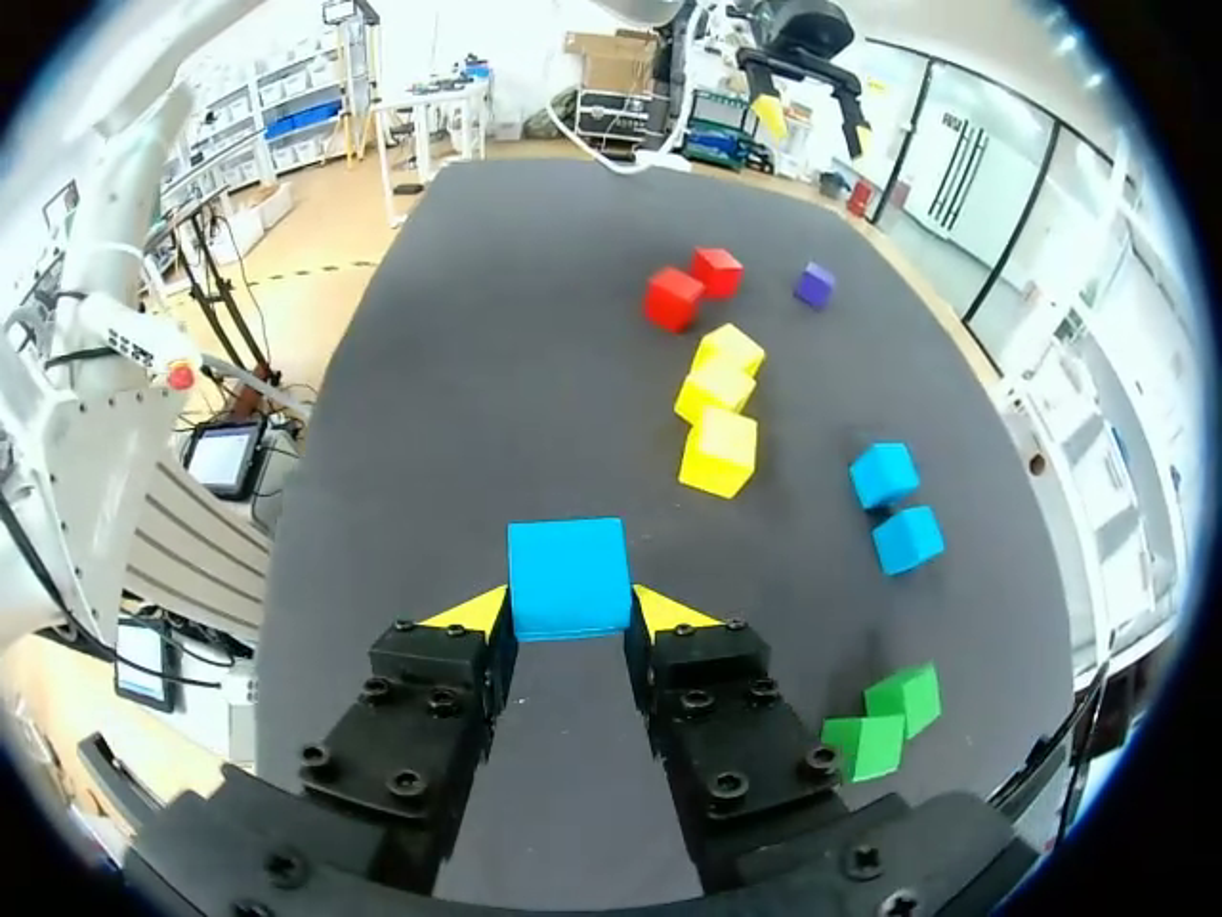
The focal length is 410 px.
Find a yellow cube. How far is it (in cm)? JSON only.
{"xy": [718, 453], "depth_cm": 17.7}
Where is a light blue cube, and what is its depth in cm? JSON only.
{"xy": [884, 476], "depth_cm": 18.5}
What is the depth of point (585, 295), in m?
0.284
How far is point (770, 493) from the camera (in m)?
0.203
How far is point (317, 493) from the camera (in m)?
0.176
